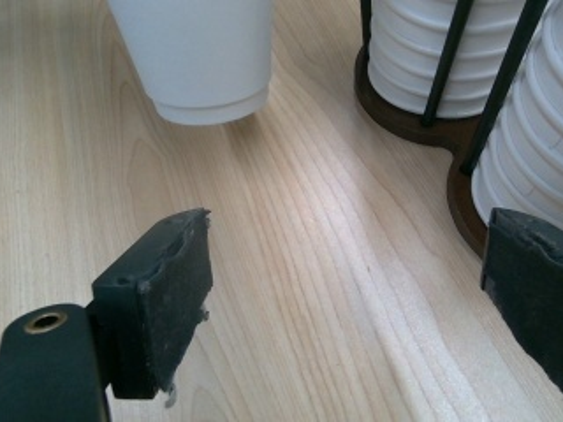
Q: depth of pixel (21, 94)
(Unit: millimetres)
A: 294 millimetres.
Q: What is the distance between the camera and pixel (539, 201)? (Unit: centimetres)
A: 13.9 centimetres.
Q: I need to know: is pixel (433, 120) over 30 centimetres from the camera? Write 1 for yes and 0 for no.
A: 0
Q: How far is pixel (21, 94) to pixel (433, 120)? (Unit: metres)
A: 0.288 metres.
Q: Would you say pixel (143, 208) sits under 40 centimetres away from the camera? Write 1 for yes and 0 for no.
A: 1
